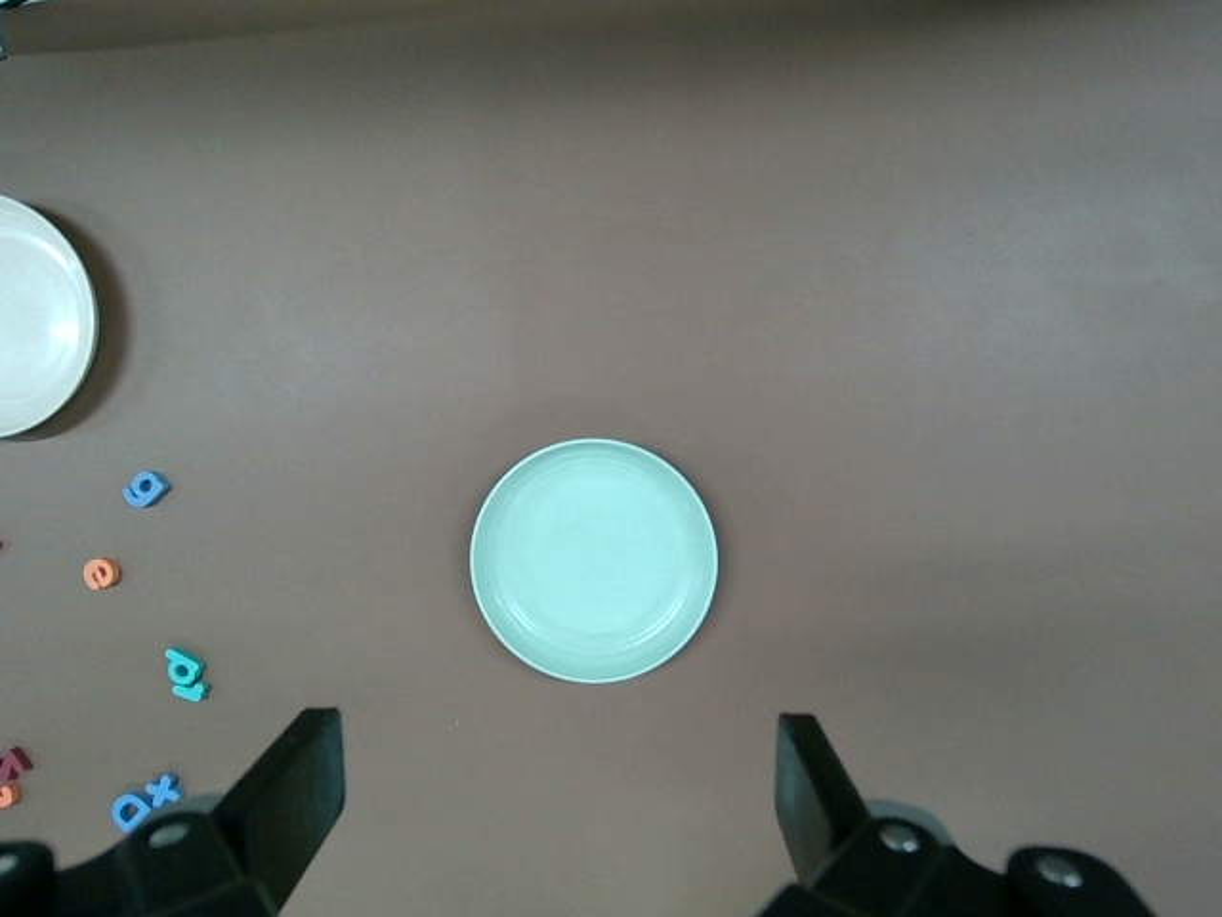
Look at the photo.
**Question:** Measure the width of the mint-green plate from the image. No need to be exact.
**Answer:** 8 inches

